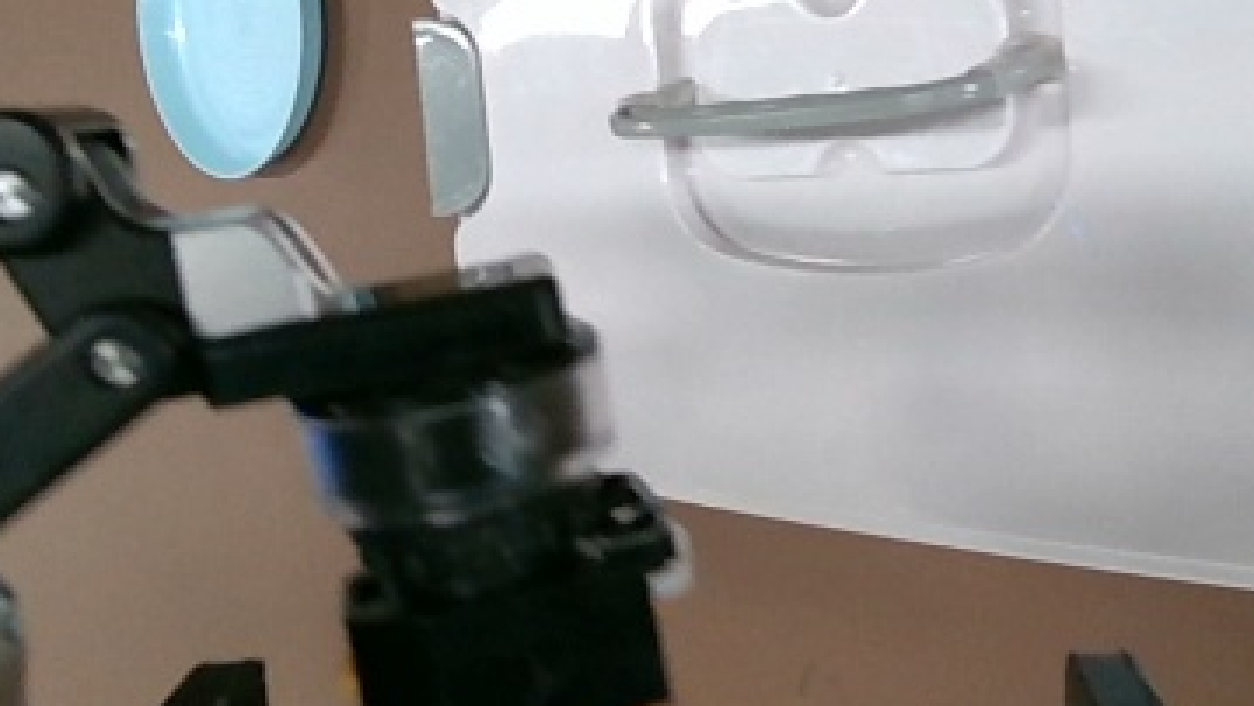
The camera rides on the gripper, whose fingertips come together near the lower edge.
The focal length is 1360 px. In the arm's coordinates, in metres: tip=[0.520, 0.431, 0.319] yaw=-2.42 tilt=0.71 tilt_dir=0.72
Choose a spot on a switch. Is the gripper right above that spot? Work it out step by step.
Switch: at (504, 655)
Going straight down, the gripper lands at: (666, 679)
Error right in the image ≈ -0.001 m
Error up in the image ≈ 0.012 m
Image right, in the arm's axes = (cos(yaw), sin(yaw)) = (cos(-2.42), sin(-2.42)) = (-0.751, -0.661)
Image up, in the arm's axes = (-sin(yaw), cos(yaw)) = (0.661, -0.751)
Move = error right × image right + error up × image up = -0.001 × (-0.751, -0.661) + 0.012 × (0.661, -0.751) = (0.009, -0.008) m
Goal = tip + move = (0.520, 0.431) + (0.009, -0.008) = (0.529, 0.423) m
Distance to move = √(0.009² + (-0.008)²) = 0.012 m
Lined up (within 0.02 m)? 0.012 < 0.02, so yes
